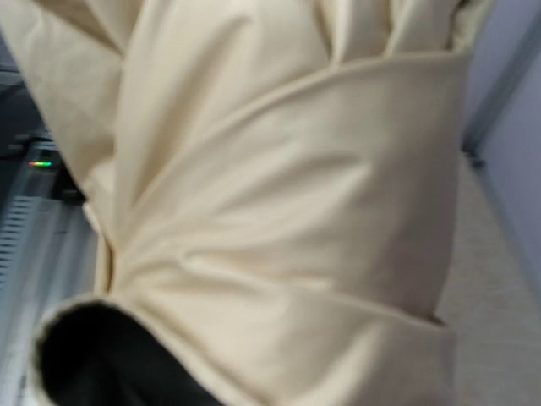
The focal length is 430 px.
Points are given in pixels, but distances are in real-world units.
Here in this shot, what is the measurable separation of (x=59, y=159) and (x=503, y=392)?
2.348 feet

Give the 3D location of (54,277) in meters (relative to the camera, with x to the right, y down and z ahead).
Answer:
(-0.259, 0.090, 0.492)

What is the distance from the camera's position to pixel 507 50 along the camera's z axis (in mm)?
767

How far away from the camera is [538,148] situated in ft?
2.418

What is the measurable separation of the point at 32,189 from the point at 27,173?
3.5 centimetres

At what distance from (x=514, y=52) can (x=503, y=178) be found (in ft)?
0.852

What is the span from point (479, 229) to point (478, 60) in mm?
341

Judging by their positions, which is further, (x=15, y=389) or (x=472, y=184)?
(x=472, y=184)

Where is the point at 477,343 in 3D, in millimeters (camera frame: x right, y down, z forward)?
(297, 198, 555)

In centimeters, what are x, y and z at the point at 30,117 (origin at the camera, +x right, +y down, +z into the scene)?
(-39.4, -14.2, 65.8)

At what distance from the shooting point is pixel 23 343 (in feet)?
1.409

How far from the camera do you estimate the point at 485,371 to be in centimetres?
52.6

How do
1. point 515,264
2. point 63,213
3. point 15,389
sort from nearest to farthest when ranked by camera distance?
point 15,389, point 63,213, point 515,264

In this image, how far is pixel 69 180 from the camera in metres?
0.576

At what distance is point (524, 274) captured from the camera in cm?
66.7

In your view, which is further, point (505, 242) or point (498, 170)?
point (498, 170)

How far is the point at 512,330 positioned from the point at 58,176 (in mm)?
709

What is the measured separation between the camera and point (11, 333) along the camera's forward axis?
1.420 ft

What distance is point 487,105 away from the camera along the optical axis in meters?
0.869

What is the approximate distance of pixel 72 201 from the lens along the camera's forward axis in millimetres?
562

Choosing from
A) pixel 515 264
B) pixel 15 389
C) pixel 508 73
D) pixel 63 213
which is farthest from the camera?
pixel 508 73

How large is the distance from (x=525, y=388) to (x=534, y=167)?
426 mm

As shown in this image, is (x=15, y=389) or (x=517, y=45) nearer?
(x=15, y=389)
